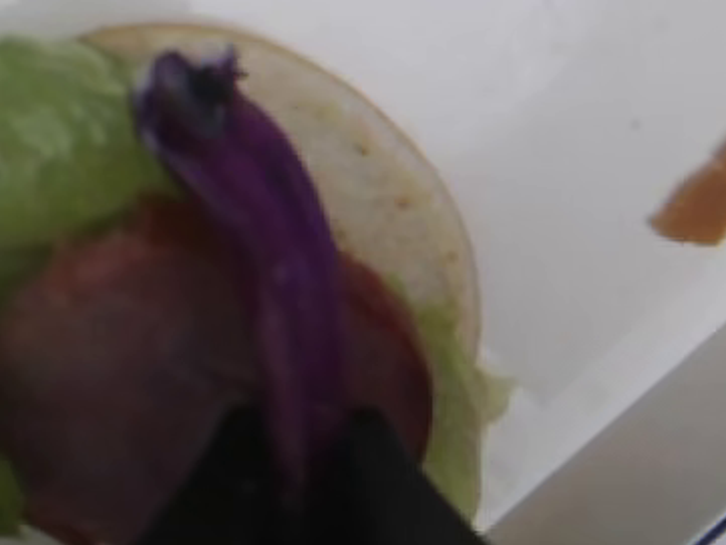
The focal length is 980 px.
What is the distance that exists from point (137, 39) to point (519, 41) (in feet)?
0.190

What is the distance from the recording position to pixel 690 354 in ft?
0.586

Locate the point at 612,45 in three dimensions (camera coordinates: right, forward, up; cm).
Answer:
(3.8, 15.5, 3.5)

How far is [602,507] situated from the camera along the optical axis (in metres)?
0.173

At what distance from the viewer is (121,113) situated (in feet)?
0.348

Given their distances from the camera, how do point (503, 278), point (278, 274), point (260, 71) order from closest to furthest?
point (278, 274)
point (260, 71)
point (503, 278)

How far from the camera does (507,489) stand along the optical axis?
18.0cm

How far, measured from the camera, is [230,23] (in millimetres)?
138

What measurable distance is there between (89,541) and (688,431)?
0.100 m

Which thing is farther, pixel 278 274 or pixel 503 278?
pixel 503 278

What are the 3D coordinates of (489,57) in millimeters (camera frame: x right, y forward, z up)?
(19, 150, 33)

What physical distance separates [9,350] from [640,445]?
4.32 inches

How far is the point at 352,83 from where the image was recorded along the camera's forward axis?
0.146 meters

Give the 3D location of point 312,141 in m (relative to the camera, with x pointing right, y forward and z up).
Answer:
(-0.007, 0.134, 0.018)

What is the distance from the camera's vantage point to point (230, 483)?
9.5 cm

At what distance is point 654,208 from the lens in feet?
0.546

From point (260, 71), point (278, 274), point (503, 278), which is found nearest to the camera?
point (278, 274)

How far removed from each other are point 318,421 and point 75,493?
1.60 inches

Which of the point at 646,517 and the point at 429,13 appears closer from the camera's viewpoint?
the point at 429,13

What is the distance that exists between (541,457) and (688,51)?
0.240ft

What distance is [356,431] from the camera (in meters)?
0.108
